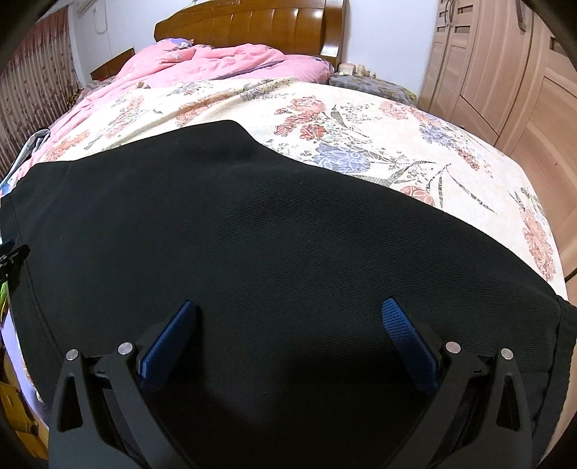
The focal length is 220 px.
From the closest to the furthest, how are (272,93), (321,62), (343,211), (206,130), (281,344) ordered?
(281,344) → (343,211) → (206,130) → (272,93) → (321,62)

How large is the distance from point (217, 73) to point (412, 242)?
1.016 meters

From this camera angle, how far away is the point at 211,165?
0.541 ft

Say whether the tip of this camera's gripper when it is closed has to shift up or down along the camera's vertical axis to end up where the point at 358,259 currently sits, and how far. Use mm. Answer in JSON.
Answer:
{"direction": "up", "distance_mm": 26}

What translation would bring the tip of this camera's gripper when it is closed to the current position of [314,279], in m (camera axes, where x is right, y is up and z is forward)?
(0.011, 0.017, -0.017)

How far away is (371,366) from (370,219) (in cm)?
8.2

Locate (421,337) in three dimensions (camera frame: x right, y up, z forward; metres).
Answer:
(0.052, -0.038, 0.071)

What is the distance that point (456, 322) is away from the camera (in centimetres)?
9.4

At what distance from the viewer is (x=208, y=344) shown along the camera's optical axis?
0.320 feet

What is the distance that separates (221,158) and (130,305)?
132 millimetres

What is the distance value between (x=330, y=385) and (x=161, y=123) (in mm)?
382

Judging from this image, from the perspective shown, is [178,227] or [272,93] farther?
[272,93]

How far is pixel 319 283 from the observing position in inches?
4.38

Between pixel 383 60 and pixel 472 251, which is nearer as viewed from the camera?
pixel 472 251

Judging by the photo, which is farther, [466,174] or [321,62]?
[321,62]

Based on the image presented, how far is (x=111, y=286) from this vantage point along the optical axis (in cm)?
11.0

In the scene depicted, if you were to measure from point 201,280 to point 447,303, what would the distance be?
5.50 inches

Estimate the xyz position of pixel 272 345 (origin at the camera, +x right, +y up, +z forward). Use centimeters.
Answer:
(-0.9, -5.0, 9.7)

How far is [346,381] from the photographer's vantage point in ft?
0.287

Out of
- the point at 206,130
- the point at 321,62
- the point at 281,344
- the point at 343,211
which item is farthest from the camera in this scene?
the point at 321,62

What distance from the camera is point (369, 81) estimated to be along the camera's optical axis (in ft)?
3.575

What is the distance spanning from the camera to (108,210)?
142 mm

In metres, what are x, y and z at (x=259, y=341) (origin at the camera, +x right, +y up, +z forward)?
(-0.015, -0.048, 0.098)

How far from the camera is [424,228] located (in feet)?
0.397

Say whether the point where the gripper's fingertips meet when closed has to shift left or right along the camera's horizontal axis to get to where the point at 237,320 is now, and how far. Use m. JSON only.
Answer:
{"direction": "left", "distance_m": 0.028}

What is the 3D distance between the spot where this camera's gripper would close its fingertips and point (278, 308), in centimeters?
2.5

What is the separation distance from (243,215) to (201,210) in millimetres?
31
